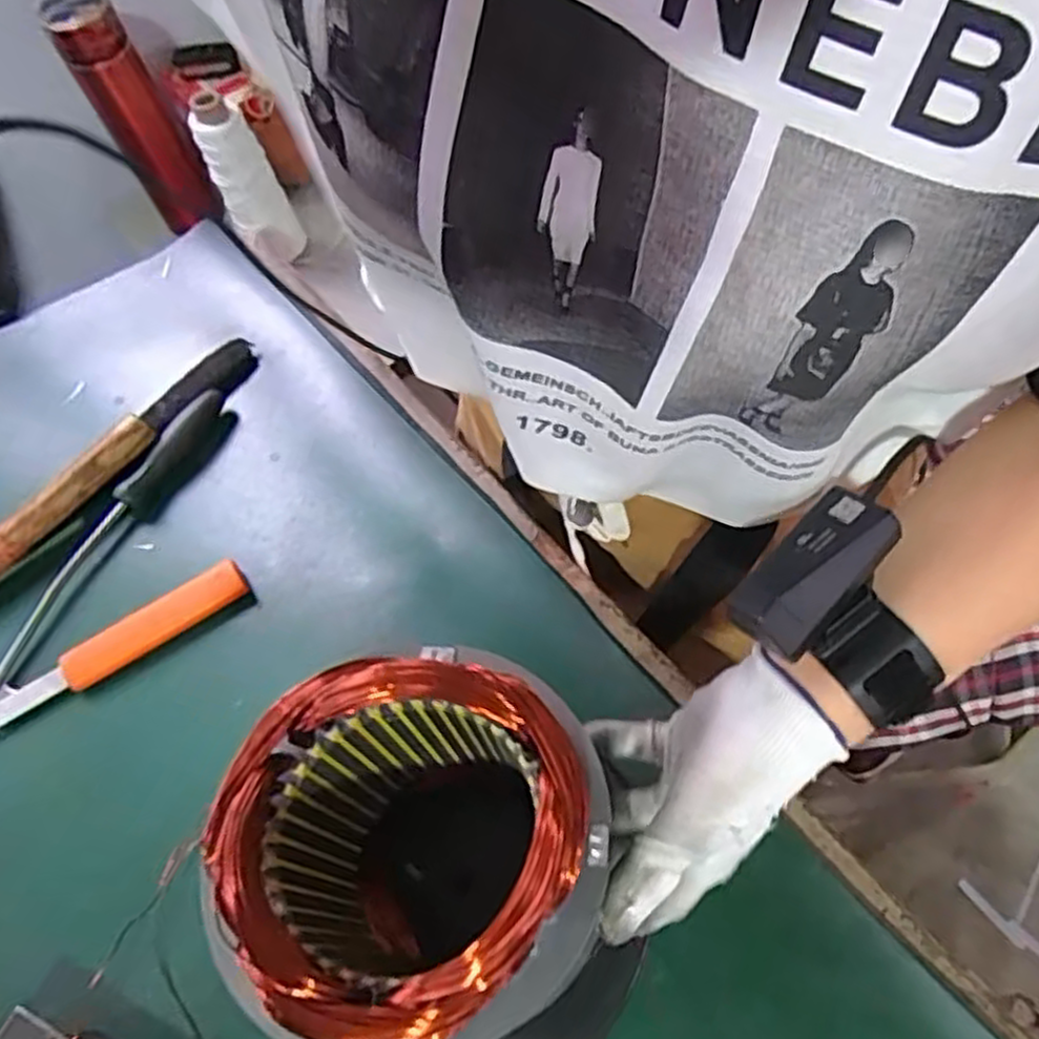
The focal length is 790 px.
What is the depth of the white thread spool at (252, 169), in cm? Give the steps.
Edges: (198, 92), (286, 264)
True size ≈ 19.5 cm
Apparent size = √((286 - 198)² + (264 - 92)²) = 193 px
Distance = focal length · true size / apparent size = 790 · 19.5 / 193 = 79.8 cm
